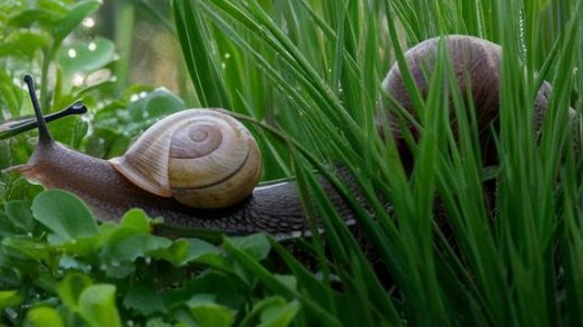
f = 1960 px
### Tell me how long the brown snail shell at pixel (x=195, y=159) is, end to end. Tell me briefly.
28 mm, roughly.

